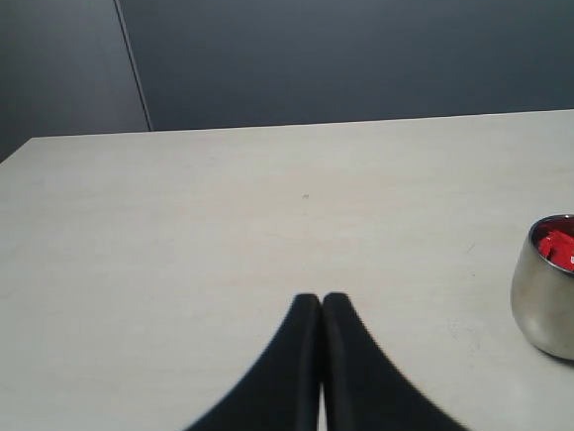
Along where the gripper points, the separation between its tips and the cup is 16.7 centimeters.
